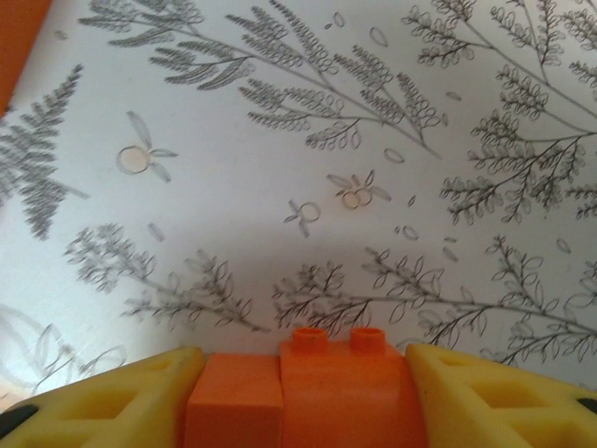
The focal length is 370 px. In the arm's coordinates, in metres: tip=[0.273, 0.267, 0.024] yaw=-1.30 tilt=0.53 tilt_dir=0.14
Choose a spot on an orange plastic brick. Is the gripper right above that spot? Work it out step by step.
Orange plastic brick: at (349, 392)
Where the gripper would land: (305, 362)
Offset right in the image ≈ 0.008 m
Offset up in the image ≈ -0.003 m
Image right, in the arm's axes = (cos(yaw), sin(yaw)) = (cos(-1.30), sin(-1.30)) = (0.267, -0.964)
Image up, in the arm's axes = (-sin(yaw), cos(yaw)) = (0.964, 0.267)
Move = offset right · image right + offset up · image up = 0.008 · (0.267, -0.964) + (-0.003) · (0.964, 0.267) = (-0.001, -0.009) m
Target = tip + move = (0.273, 0.267) + (-0.001, -0.009) = (0.272, 0.258) m
Length of the move = √((-0.001)² + (-0.009)²) = 0.009 m
Lined up (within 0.02 m)? 0.009 < 0.02, so yes
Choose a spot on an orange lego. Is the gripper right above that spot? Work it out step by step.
Orange lego: at (21, 18)
Where the gripper would land: (305, 362)
Offset right in the image ≈ -0.074 m
Offset up in the image ≈ 0.090 m
Image right, in the arm's axes = (cos(yaw), sin(yaw)) = (cos(-1.30), sin(-1.30)) = (0.267, -0.964)
Image up, in the arm's axes = (-sin(yaw), cos(yaw)) = (0.964, 0.267)
Move = offset right · image right + offset up · image up = -0.074 · (0.267, -0.964) + 0.090 · (0.964, 0.267) = (0.067, 0.095) m
Target = tip + move = (0.273, 0.267) + (0.067, 0.095) = (0.340, 0.362) m
Length of the move = √(0.067² + 0.095²) = 0.116 m
Lined up (within 0.02 m)? 0.116 ≥ 0.02, so no
